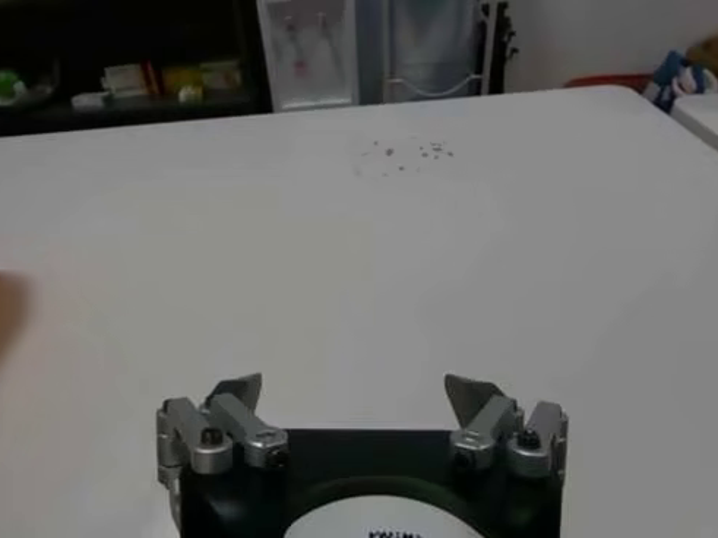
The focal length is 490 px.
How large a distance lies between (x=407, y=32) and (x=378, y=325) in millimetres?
1740

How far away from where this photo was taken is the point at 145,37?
1796 mm

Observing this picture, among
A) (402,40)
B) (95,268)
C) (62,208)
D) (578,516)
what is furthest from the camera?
(402,40)

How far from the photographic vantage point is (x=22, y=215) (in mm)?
508

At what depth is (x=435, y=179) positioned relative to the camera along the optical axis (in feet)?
1.692

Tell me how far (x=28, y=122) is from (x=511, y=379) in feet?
6.591

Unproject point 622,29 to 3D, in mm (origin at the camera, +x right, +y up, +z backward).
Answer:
(963, 877, -1835)

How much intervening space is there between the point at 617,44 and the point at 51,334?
211.9cm

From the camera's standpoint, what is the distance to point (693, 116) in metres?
0.581

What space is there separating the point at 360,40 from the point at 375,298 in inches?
66.11

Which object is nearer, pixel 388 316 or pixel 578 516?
pixel 578 516

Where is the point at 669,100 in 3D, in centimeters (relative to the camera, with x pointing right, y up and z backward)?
(104.3, 56.9, -169.3)

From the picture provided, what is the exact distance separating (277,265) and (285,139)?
0.259 meters

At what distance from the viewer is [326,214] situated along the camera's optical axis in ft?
1.557

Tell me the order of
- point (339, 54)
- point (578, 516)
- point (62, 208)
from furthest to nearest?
point (339, 54), point (62, 208), point (578, 516)

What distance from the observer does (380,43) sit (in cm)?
181.8

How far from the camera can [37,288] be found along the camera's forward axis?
1.340 ft

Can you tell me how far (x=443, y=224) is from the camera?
0.450 m

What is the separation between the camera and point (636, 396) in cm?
29.8

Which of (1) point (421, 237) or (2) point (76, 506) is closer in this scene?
(2) point (76, 506)

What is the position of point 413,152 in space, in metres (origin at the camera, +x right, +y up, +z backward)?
(0.061, 0.134, -0.565)

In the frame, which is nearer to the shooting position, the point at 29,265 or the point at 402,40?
the point at 29,265

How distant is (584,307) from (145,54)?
77.48 inches
